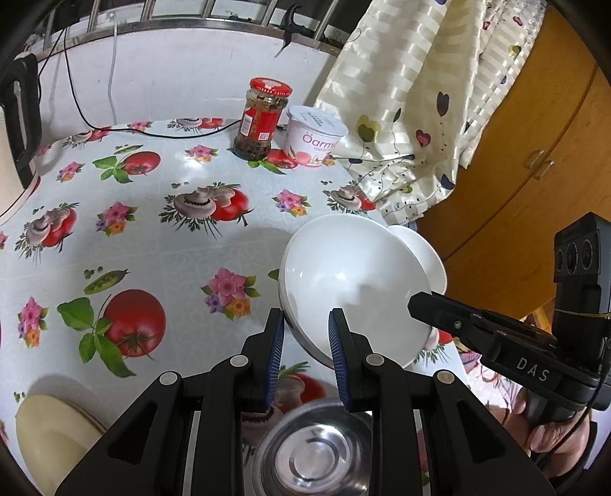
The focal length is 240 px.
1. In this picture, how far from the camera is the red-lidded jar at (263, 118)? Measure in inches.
11.9
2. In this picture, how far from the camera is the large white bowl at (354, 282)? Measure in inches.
7.0
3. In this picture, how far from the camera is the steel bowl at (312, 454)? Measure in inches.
6.3
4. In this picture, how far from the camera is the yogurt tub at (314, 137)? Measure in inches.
14.1
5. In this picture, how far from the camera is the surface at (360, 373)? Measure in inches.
2.9
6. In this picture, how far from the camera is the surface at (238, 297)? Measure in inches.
8.9
